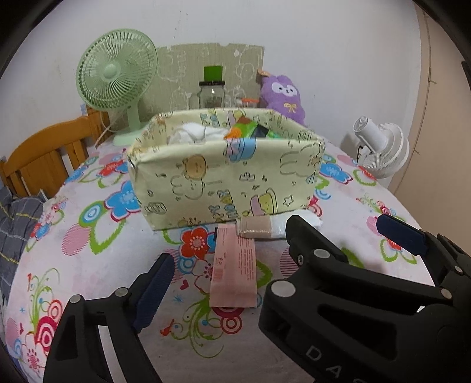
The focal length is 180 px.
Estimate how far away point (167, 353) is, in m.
0.097
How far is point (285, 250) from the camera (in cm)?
18.0
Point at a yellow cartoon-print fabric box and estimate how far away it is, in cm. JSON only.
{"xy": [224, 180], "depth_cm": 16.3}
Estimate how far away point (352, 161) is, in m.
0.371
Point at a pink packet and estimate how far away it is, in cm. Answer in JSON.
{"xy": [232, 287], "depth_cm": 13.8}
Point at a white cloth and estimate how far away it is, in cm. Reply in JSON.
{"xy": [192, 132], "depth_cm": 18.8}
